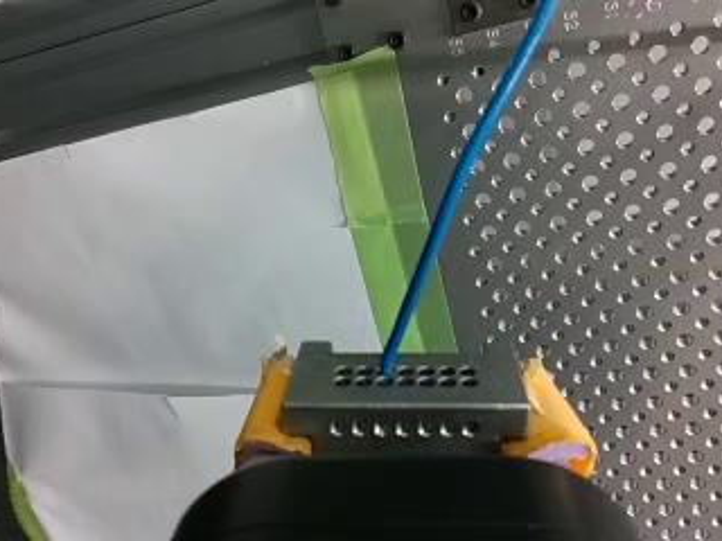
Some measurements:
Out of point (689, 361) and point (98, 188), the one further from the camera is point (98, 188).
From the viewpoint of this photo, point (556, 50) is 14 inches away.
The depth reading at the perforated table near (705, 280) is 15 inches.
